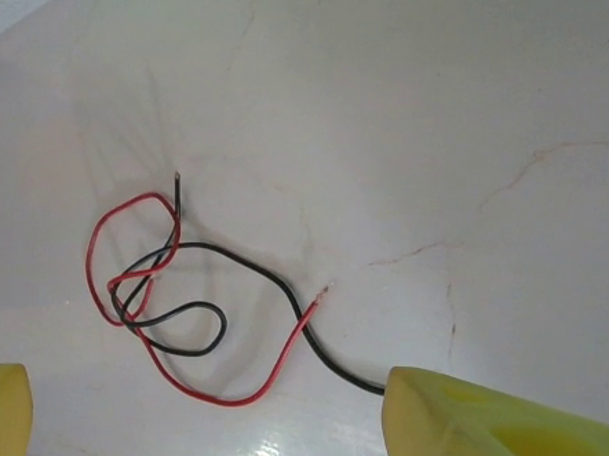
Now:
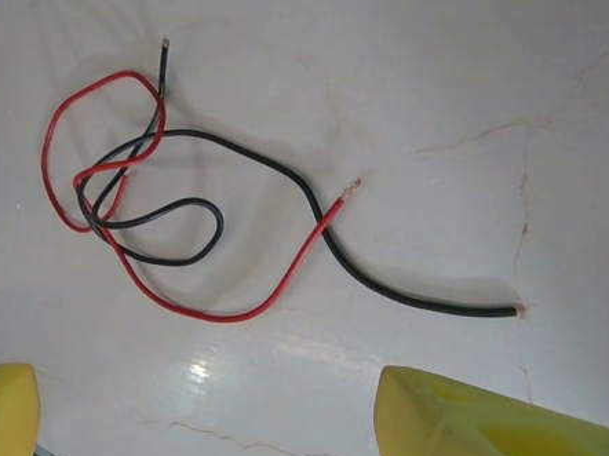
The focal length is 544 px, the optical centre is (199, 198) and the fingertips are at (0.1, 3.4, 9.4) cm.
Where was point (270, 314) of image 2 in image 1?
[266, 399]
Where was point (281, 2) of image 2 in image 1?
[265, 142]
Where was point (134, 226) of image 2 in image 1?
[157, 323]
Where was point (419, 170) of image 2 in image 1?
[372, 279]
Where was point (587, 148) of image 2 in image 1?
[492, 264]
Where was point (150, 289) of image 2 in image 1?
[172, 377]
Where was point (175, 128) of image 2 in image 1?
[189, 241]
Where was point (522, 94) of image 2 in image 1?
[442, 220]
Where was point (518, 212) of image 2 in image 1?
[447, 315]
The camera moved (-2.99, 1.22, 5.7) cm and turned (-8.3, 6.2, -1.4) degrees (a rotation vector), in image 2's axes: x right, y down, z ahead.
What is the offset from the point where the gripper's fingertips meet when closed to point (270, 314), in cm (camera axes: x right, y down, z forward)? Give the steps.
Same point in image 1: (266, 399)
Lens distortion: small
Corrected for the turn = (266, 399) rotated by (8.3, -6.2, 1.4) degrees = (201, 313)
Shift in x = 201 − 270 = -69 px
Pixels from centre = 201 − 199 = 2 px
Depth = (focal length × move right − pixels from centre × move ahead) ÷ shift = (544 × (-2.99) − 2 × 5.7) ÷ (-69) = (-1626.56 − 11.4) ÷ (-69) = -1637.96 ÷ (-69) = 23.7 cm
Right of the camera = (x − centre x) × depth ÷ focal length = (270 − 199) × 23.7 ÷ 544 = 3.1 cm
Down from the camera = (y − centre y) × depth ÷ focal length = (314 − 198) × 23.7 ÷ 544 = 5.1 cm
Offset = (right, down, depth) − fingertips = (3.1, 5.1, 23.7) − (0.1, 3.4, 9.4) = (3.0, 1.7, 14.3) cm
Would the fingertips close on that exact spot? no
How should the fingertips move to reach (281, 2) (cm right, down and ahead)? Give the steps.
Same point in image 1: (265, 142)
Lens distortion: small
Corrected for the turn = (265, 142) rotated by (8.3, -6.2, 1.4) degrees = (209, 62)
Shift in x = 209 − 281 = -72 px
Pixels from centre = 209 − 199 = 10 px
Depth = (focal length × move right − pixels from centre × move ahead) ÷ shift = (544 × (-2.99) − 10 × 5.7) ÷ (-72) = (-1626.56 − 57) ÷ (-72) = -1683.56 ÷ (-72) = 23.4 cm
Right of the camera = (x − centre x) × depth ÷ focal length = (281 − 199) × 23.4 ÷ 544 = 3.5 cm
Down from the camera = (y − centre y) × depth ÷ focal length = (2 − 198) × 23.4 ÷ 544 = -8.4 cm
Offset = (right, down, depth) − fingertips = (3.5, -8.4, 23.4) − (0.1, 3.4, 9.4) = (3.4, -11.8, 14.0) cm
Would the fingertips close on that exact spot? no
